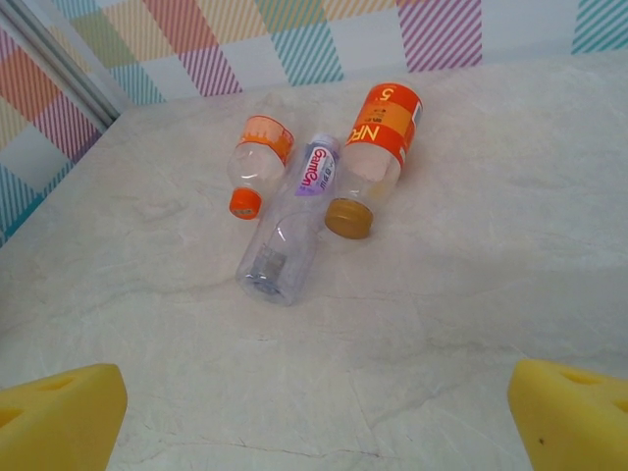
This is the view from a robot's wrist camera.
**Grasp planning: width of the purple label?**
I'd estimate 2.7 centimetres.

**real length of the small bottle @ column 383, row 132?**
15.8 centimetres.

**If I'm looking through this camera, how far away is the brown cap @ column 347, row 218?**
32.6 centimetres.

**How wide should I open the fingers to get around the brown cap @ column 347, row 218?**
Maybe 3.8 centimetres.

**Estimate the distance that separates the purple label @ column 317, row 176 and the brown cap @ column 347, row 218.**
Looks like 5.5 centimetres.

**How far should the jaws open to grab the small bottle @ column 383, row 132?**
It measures about 5.5 centimetres.

